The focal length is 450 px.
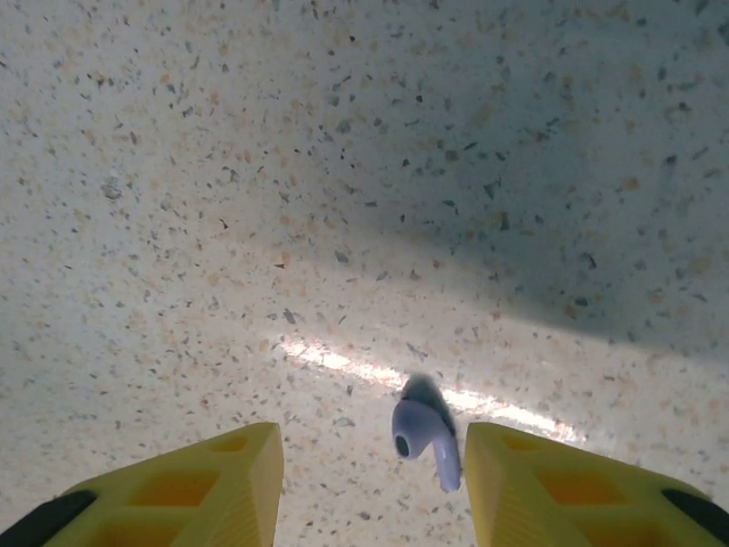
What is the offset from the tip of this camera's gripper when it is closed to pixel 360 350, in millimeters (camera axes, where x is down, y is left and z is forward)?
(-13, 3, 40)

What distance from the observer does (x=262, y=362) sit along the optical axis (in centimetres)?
14.6

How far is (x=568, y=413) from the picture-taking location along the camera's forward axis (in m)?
0.119

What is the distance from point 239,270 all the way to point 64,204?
0.071m

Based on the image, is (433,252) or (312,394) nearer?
(433,252)

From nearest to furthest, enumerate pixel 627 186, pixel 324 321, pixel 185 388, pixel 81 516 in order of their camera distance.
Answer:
pixel 81 516, pixel 627 186, pixel 324 321, pixel 185 388

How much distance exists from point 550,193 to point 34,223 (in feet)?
0.565

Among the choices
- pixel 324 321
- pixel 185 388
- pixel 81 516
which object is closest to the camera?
pixel 81 516

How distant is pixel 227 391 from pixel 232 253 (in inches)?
1.97

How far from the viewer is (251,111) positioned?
0.403 ft

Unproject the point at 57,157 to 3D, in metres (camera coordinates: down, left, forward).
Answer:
(-0.040, 0.103, 0.148)

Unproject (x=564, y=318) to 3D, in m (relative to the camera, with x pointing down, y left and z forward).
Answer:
(0.010, -0.050, 0.113)

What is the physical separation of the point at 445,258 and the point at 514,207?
21mm

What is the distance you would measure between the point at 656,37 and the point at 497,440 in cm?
8.8

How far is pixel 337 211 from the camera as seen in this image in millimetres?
123

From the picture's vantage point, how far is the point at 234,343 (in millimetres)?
147

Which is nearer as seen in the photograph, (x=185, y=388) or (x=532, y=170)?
(x=532, y=170)

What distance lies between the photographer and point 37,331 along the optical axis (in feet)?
0.574

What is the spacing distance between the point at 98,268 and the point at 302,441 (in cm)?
9.4

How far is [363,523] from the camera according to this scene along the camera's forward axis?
152 millimetres

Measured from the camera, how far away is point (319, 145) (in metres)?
0.120

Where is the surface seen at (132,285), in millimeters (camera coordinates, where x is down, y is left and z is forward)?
(3, 81, 153)

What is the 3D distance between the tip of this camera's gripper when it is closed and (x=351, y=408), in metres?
0.048

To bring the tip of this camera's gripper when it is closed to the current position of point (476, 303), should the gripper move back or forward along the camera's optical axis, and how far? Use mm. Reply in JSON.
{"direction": "forward", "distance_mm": 26}

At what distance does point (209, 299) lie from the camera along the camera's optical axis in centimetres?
14.5

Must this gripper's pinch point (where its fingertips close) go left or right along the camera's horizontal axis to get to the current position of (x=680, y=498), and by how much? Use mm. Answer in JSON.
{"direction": "right", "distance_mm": 42}

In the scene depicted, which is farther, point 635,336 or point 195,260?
point 195,260
